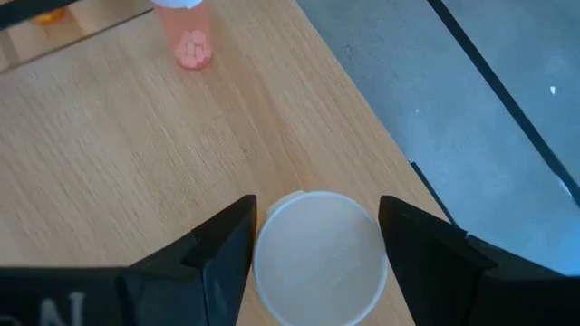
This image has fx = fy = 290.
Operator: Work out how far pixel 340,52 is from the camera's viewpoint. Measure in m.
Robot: around 1.261 m
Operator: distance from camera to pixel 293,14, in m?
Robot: around 0.183 m
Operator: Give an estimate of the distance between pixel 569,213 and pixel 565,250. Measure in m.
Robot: around 0.162 m
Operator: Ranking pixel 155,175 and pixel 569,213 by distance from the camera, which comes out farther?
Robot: pixel 569,213
